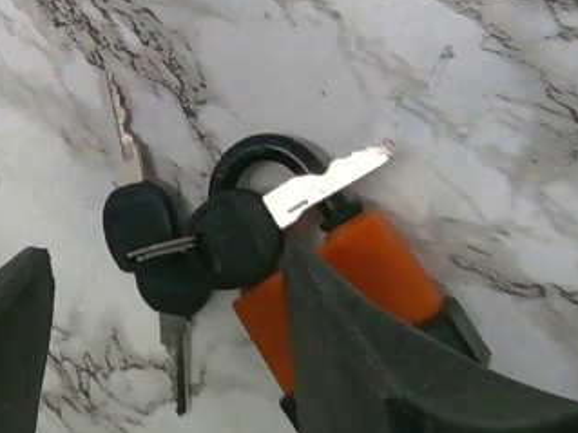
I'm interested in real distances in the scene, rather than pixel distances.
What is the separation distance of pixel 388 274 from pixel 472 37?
55mm

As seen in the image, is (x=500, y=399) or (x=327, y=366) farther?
(x=327, y=366)

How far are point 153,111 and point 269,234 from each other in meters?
0.048

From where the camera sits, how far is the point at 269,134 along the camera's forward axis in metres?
0.170

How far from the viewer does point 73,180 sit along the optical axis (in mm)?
197

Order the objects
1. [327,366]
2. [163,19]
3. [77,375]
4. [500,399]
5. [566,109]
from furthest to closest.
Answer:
[77,375] > [163,19] > [566,109] > [327,366] > [500,399]

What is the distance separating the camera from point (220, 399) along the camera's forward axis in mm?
199

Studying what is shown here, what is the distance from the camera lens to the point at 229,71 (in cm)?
17.7

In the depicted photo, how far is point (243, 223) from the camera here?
0.168 metres

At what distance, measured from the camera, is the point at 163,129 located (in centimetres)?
18.5

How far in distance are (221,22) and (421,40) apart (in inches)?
1.91

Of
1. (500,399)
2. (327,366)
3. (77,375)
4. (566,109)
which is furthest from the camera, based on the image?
(77,375)

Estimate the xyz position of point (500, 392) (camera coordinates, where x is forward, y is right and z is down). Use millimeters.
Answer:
(80, 22, 18)

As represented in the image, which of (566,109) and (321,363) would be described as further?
(566,109)

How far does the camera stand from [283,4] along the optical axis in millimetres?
169

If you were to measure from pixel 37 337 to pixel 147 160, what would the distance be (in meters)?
0.073

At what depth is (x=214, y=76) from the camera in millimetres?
178

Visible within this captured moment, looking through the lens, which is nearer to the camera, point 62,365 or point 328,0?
point 328,0

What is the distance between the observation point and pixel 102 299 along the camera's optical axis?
0.203 m

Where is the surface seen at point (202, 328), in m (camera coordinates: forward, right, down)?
(0.196, -0.024, 0.031)

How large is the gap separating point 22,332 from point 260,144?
7.6 centimetres

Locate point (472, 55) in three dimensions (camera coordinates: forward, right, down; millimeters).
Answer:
(161, 40, -36)

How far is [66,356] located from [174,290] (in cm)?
5.2
